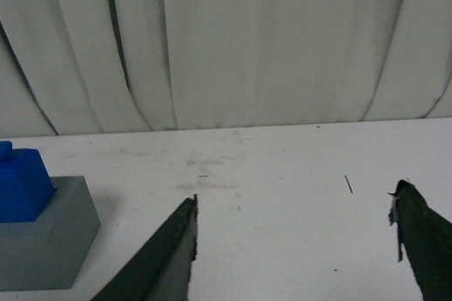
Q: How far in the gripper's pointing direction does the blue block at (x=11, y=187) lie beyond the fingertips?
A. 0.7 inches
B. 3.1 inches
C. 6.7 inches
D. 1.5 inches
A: C
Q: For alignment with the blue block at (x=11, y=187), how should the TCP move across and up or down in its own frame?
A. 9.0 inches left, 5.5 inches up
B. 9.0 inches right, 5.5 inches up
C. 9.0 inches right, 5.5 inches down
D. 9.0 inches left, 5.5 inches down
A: D
